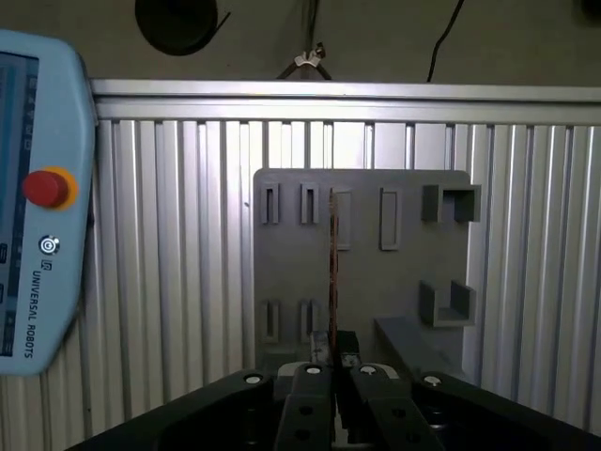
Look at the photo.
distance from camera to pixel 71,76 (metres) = 0.304
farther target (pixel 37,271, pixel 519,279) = pixel 519,279
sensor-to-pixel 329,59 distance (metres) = 1.119
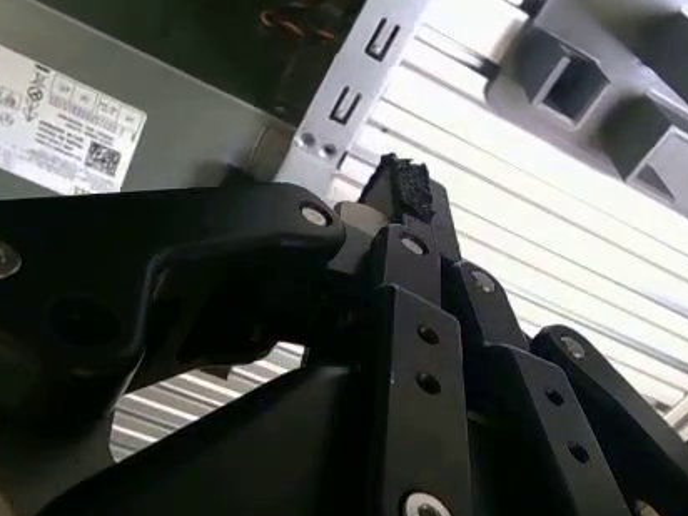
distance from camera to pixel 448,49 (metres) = 0.346
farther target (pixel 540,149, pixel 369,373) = pixel 540,149
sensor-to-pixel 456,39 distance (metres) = 0.343
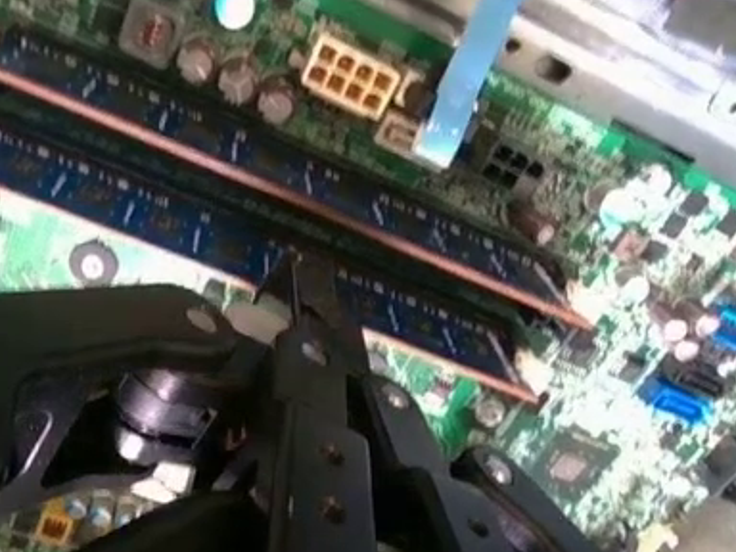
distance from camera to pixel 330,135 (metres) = 0.172
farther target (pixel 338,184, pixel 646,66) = pixel 646,66
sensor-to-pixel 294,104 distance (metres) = 0.158
